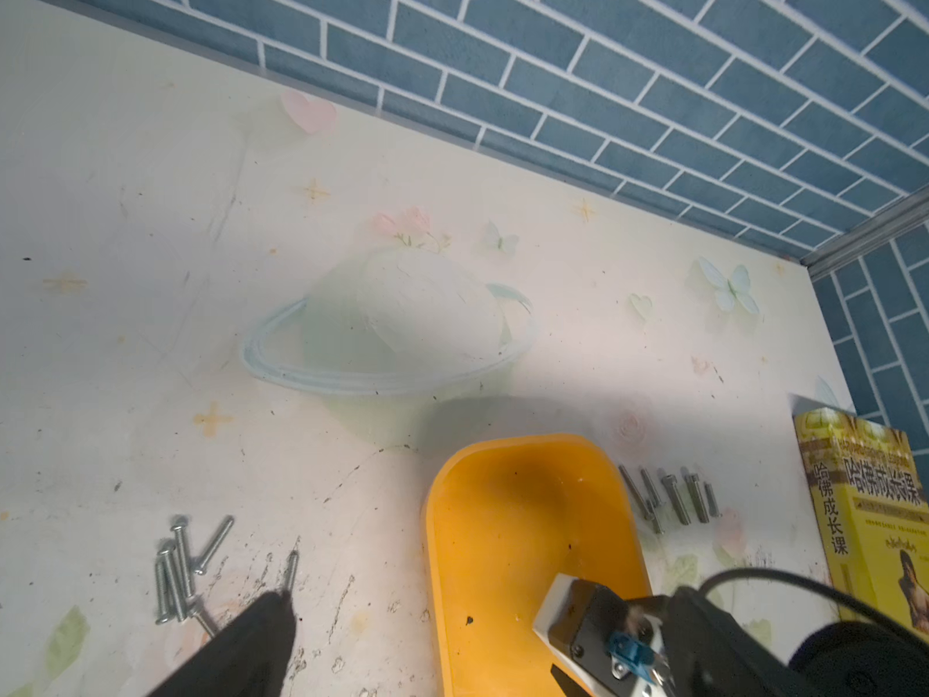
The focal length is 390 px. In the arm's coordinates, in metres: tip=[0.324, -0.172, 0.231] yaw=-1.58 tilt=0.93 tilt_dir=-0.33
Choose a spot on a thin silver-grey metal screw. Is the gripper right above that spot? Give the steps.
Thin silver-grey metal screw: pixel (227, 521)
Where the gripper would land: (358, 563)
Offset right in the image ≈ -0.089 m
Offset up in the image ≈ 0.026 m
Image right, in the arm's axes = (cos(yaw), sin(yaw)) = (cos(-1.58), sin(-1.58)) = (-0.009, -1.000)
Image up, in the arm's axes = (-sin(yaw), cos(yaw)) = (1.000, -0.009)
Move = offset right × image right + offset up × image up = -0.089 × (-0.009, -1.000) + 0.026 × (1.000, -0.009) = (0.027, 0.089) m
Goal = tip + move = (0.324, -0.172) + (0.027, 0.089) = (0.351, -0.083) m
Distance to move = √(0.027² + 0.089²) = 0.093 m
Lined up (within 0.02 m)? 0.093 ≥ 0.02, so no
